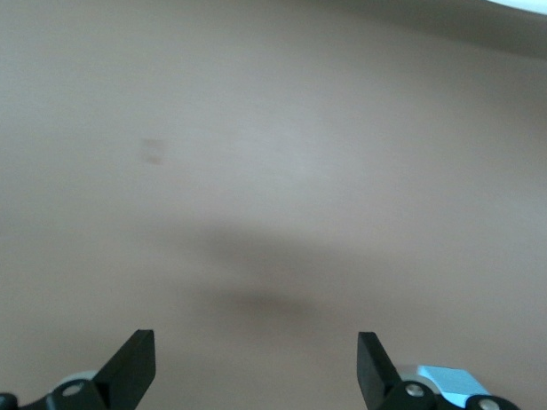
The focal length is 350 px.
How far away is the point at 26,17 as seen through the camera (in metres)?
0.392

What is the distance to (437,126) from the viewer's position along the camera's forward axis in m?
0.403

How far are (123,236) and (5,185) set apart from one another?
150 millimetres

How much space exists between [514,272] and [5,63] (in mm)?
653

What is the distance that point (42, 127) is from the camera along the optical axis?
1.322ft

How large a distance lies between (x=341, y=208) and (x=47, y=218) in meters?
0.352

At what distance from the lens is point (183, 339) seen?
0.426 metres

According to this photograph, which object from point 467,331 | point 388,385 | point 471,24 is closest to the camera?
point 388,385

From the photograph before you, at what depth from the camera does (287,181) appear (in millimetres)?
408

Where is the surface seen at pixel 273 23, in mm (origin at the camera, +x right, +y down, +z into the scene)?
(1, -207, 393)

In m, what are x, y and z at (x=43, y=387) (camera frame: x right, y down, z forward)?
(-0.287, 0.229, 0.430)

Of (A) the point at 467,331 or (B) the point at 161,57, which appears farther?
(A) the point at 467,331

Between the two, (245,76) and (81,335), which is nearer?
(245,76)

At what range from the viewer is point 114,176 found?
0.408 meters

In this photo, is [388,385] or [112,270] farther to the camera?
[112,270]

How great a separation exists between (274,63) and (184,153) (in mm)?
148

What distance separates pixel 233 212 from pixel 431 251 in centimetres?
24.6

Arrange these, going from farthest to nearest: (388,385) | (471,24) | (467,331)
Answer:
(467,331) → (471,24) → (388,385)

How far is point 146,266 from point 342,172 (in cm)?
26.1

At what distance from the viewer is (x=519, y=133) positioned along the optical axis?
0.404 m

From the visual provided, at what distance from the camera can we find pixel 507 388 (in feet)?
1.415

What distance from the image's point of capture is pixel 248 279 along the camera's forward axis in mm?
419

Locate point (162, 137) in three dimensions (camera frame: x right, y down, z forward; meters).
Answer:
(-0.130, -0.079, 0.404)
